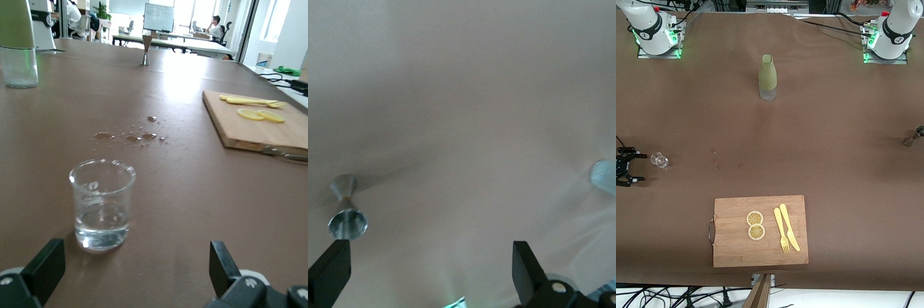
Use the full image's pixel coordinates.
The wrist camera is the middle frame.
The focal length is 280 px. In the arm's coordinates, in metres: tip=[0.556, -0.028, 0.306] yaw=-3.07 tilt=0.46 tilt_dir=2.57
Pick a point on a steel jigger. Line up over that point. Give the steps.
Steel jigger: pixel (347, 212)
Spot straight below the gripper: (369, 116)
Error right in the image ≈ -0.053 m
Error up in the image ≈ -0.096 m
Image right, in the arm's axes = (cos(yaw), sin(yaw)) = (cos(-3.07), sin(-3.07)) = (-0.997, -0.072)
Image up, in the arm's axes = (-sin(yaw), cos(yaw)) = (0.072, -0.997)
Move = error right × image right + error up × image up = -0.053 × (-0.997, -0.072) + (-0.096) × (0.072, -0.997) = (0.046, 0.100) m
Target = tip + move = (0.556, -0.028) + (0.046, 0.100) = (0.602, 0.072) m
Length of the move = √(0.046² + 0.100²) = 0.110 m
Lined up to begin with (within 0.02 m)? 0.110 ≥ 0.02, so no
